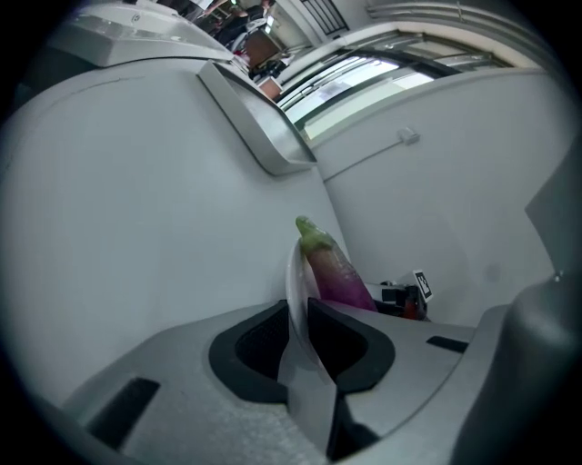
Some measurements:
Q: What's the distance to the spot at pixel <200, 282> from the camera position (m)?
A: 0.086
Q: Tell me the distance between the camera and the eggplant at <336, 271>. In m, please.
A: 0.116
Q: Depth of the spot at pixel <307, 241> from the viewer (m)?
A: 0.129
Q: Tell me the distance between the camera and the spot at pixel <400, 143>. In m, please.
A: 0.477
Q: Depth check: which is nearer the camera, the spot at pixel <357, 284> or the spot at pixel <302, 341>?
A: spot at pixel <302, 341>
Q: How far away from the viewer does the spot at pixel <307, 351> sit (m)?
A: 0.088
